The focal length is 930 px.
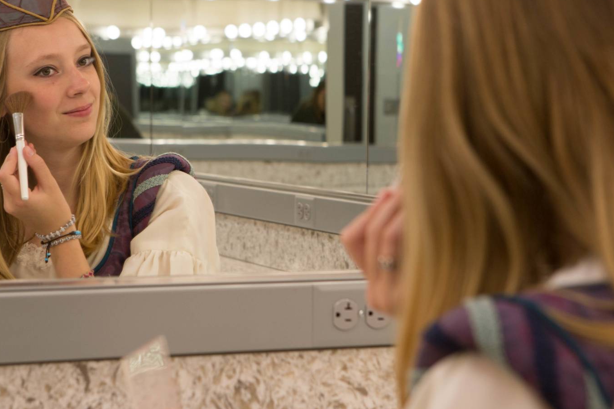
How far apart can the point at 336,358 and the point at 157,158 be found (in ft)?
1.38

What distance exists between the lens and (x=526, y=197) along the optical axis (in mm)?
638

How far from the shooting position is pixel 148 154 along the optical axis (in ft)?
4.78

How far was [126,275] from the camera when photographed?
54.7 inches

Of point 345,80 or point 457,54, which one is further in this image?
point 345,80

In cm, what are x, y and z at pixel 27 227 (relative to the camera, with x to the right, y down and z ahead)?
(-40, 3, 133)

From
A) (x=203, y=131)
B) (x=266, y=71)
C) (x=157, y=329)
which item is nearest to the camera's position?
(x=157, y=329)

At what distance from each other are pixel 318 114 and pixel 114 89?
93cm

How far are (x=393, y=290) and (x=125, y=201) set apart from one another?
763 millimetres

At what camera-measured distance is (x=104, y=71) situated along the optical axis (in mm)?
1351

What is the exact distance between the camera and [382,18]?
2288 mm

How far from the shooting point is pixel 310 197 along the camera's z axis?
188 centimetres

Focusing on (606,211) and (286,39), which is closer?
(606,211)

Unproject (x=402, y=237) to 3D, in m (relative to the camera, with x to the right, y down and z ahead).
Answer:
(0.08, 0.03, 0.74)

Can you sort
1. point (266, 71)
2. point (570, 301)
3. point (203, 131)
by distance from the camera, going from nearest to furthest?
point (570, 301) < point (203, 131) < point (266, 71)

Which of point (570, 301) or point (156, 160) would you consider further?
point (156, 160)

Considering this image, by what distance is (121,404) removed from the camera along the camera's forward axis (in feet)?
4.29

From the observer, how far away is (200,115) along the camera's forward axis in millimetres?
1643

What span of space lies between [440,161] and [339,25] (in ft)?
5.60

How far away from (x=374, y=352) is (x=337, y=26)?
108cm

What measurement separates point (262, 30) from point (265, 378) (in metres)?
0.87

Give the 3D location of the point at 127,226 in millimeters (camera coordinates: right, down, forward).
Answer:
(-279, 34, 1436)

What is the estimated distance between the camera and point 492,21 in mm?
627
